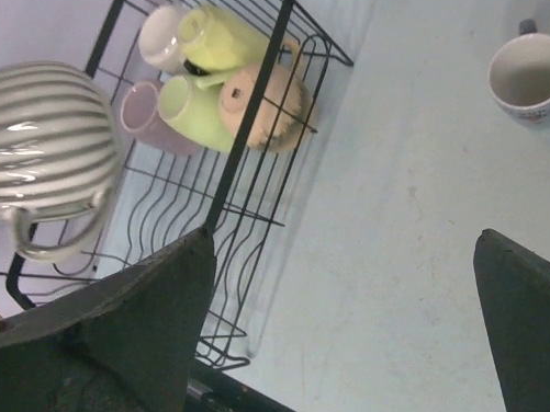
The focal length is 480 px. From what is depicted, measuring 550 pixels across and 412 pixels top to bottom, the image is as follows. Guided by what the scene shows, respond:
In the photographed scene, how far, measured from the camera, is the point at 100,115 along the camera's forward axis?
0.314m

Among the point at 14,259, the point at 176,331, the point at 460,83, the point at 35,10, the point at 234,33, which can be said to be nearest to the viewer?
the point at 176,331

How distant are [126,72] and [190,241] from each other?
73.3 cm

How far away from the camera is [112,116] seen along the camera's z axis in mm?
325

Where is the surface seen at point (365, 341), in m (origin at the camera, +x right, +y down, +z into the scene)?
(0.096, 0.143, 0.498)

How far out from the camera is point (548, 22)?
43.6 cm

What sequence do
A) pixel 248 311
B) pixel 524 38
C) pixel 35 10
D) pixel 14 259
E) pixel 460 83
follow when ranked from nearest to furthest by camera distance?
pixel 524 38
pixel 460 83
pixel 248 311
pixel 14 259
pixel 35 10

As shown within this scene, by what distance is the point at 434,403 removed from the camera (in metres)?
0.442

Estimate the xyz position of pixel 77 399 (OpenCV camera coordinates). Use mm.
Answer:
(-30, 30, 81)

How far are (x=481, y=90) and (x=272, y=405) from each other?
0.421 meters

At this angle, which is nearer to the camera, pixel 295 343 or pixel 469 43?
pixel 469 43

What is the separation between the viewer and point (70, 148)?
0.975ft

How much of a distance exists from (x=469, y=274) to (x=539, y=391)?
0.371m

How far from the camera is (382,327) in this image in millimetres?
489

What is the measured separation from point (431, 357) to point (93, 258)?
0.576 metres

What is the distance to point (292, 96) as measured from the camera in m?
0.514

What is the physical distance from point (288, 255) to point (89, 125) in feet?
1.063

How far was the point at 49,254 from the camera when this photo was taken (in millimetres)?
309

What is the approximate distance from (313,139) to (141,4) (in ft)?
1.257

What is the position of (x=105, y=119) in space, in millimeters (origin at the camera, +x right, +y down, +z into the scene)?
(-105, -55, 317)

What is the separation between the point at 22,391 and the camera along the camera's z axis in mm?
68

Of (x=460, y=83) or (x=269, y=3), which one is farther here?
(x=269, y=3)

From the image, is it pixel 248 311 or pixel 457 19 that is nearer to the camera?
pixel 457 19
